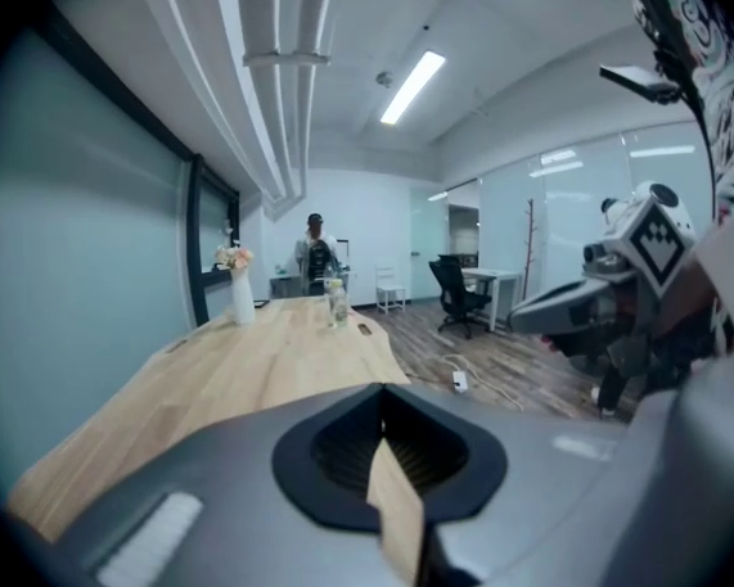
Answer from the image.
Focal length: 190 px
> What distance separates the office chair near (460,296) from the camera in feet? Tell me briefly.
7.6 ft, roughly.
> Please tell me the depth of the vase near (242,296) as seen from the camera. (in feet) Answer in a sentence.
The vase near (242,296) sits about 2.1 ft away.
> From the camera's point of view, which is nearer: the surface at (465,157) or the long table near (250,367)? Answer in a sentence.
That would be the long table near (250,367).
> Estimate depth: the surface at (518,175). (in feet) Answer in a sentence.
The surface at (518,175) sits about 7.3 ft away.
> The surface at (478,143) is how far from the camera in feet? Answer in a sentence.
The depth is 9.0 ft.
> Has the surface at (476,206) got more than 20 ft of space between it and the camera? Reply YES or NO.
NO
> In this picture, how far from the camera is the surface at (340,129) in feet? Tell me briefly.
9.4 ft, roughly.
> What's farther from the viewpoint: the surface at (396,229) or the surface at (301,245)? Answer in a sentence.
The surface at (396,229) is deeper.
